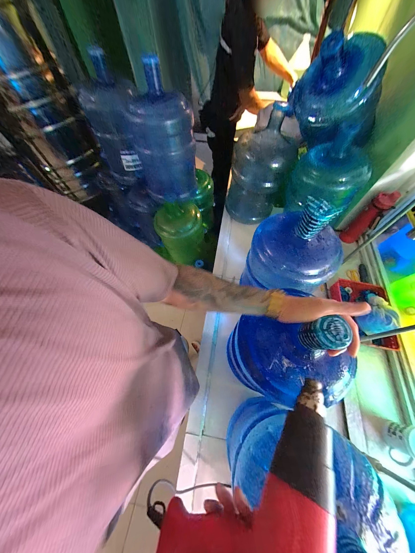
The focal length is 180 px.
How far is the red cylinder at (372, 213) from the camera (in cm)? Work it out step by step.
Opposite edges: (342, 241), (395, 191)
Actual size ≈ 35.2 cm
Apparent size = √((395 - 342)² + (241 - 191)²) = 73 px
Distance from the camera = focal length × actual size / apparent size = 180 × 35.2 / 73 = 86.8 cm
